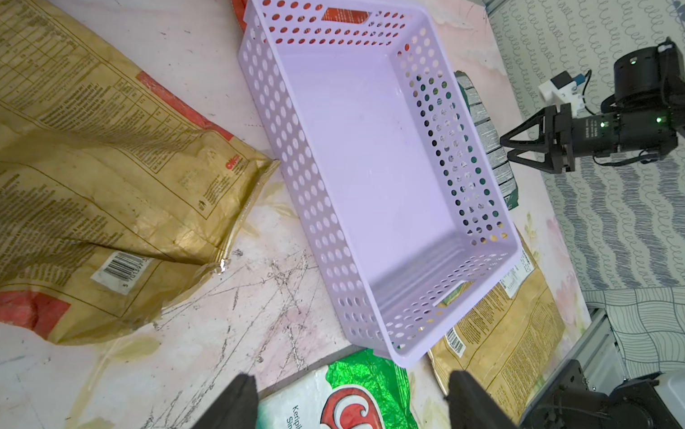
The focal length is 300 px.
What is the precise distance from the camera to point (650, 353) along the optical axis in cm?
60.7

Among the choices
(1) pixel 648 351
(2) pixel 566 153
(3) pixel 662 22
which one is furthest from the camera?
(1) pixel 648 351

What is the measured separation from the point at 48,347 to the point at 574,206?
879 mm

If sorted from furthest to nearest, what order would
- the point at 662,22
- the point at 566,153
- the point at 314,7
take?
the point at 662,22
the point at 566,153
the point at 314,7

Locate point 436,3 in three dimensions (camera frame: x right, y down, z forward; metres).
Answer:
(0.185, -0.387, 0.595)

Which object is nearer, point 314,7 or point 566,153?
point 314,7

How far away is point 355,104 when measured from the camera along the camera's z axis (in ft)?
1.336

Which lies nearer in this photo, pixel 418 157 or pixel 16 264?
pixel 16 264

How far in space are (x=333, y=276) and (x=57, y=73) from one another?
0.266m

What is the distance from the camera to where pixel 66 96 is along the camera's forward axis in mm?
238

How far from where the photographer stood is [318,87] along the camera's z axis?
14.99 inches

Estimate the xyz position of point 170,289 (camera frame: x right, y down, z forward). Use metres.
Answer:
(-0.122, 0.050, 0.221)

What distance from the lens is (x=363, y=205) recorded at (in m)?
0.374

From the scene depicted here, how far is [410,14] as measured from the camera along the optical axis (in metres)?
0.398

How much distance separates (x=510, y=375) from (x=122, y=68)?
0.533 meters

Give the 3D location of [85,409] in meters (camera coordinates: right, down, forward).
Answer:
(-0.172, 0.123, 0.209)

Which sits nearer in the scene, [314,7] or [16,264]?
[16,264]

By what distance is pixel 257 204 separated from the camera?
30.7cm

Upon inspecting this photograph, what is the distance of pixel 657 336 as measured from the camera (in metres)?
0.595

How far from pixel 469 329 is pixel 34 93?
0.492 metres

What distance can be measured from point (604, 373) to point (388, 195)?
602 mm

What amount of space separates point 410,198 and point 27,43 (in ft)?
1.266

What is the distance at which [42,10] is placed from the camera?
0.235 metres
